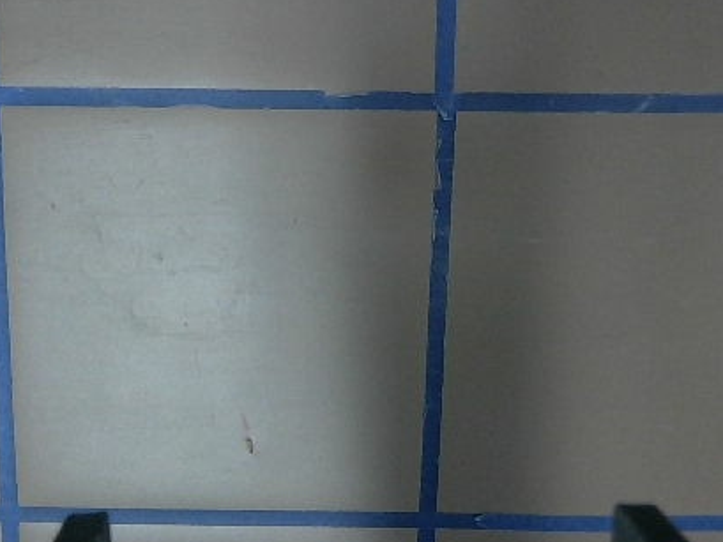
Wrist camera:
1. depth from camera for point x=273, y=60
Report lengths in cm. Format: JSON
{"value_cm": 42.0}
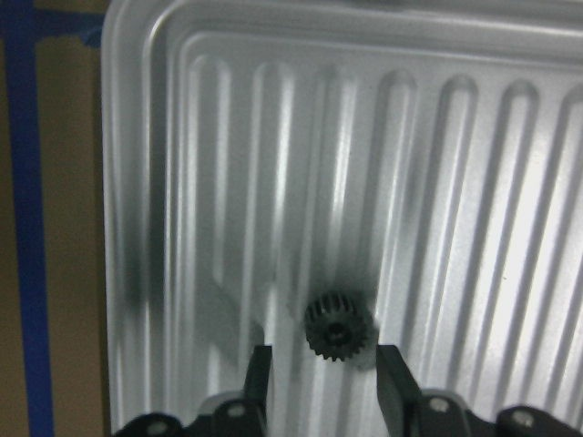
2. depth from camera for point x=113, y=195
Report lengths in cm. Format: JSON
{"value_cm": 14.4}
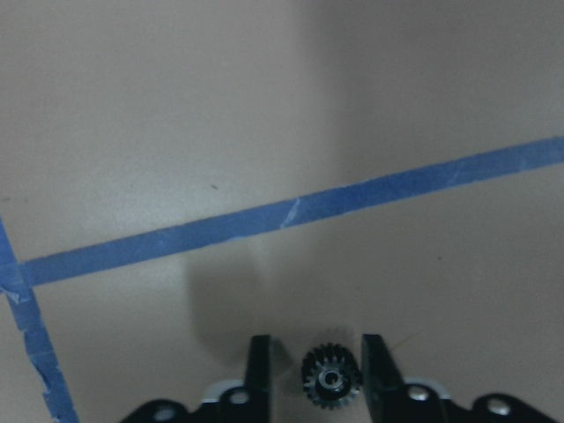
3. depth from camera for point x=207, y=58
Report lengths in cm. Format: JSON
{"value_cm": 13.8}
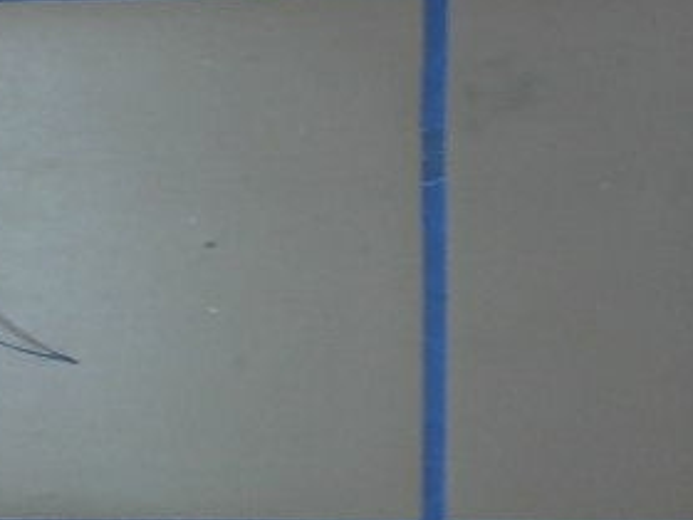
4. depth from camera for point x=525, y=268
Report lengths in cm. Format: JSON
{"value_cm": 48.5}
